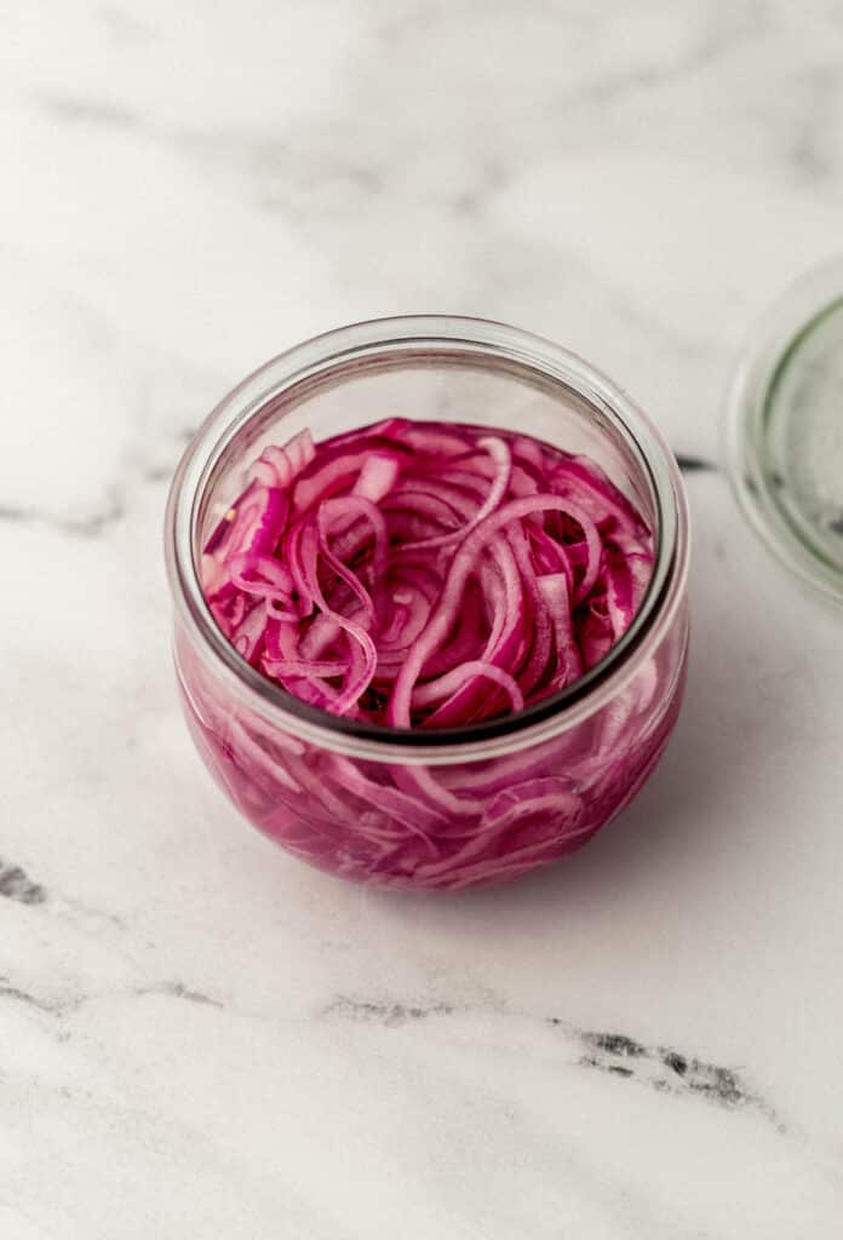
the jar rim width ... 10 cm.
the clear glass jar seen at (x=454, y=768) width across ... 10 cm.
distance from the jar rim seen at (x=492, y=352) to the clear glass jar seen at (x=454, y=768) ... 10 cm.
